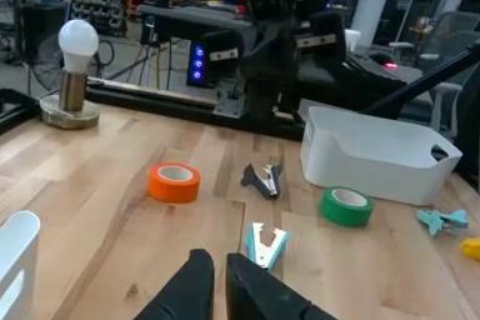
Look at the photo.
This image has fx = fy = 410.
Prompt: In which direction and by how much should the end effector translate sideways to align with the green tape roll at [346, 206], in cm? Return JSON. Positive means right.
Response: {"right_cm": 18.8}

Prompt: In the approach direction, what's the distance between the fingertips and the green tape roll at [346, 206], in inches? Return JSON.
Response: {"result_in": 14.2}

